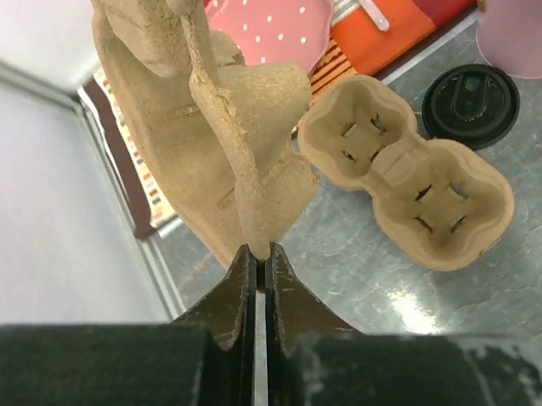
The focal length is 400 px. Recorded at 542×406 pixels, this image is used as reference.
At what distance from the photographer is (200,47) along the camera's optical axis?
0.11m

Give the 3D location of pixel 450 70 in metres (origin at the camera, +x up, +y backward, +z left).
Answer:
(0.138, -0.415, -0.186)

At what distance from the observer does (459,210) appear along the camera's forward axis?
0.39m

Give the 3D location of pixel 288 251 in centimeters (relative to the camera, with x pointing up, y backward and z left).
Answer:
(-5.7, -47.0, -2.1)

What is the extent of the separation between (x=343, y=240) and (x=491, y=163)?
16.6cm

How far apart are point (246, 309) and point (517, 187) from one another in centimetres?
38.0

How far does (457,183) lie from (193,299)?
1.117 ft

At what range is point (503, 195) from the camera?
336 millimetres

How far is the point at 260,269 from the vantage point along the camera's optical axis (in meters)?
0.12

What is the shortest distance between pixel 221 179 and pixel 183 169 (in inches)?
0.75

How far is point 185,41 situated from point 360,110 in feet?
1.14

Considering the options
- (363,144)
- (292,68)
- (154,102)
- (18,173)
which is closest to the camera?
(292,68)

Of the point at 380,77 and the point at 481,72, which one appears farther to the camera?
the point at 380,77

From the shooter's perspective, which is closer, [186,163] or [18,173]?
[186,163]

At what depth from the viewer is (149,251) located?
561 millimetres

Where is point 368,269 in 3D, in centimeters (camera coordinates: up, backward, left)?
(-7.1, -43.0, -10.3)

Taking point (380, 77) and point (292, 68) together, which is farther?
point (380, 77)

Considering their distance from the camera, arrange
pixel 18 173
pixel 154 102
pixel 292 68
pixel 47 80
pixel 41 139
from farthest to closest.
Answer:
1. pixel 47 80
2. pixel 41 139
3. pixel 18 173
4. pixel 154 102
5. pixel 292 68

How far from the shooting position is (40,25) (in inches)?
23.01

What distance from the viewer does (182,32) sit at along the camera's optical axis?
114mm

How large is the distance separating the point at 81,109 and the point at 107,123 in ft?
0.36

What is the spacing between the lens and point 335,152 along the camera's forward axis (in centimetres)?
43.4

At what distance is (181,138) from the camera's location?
18.1 centimetres
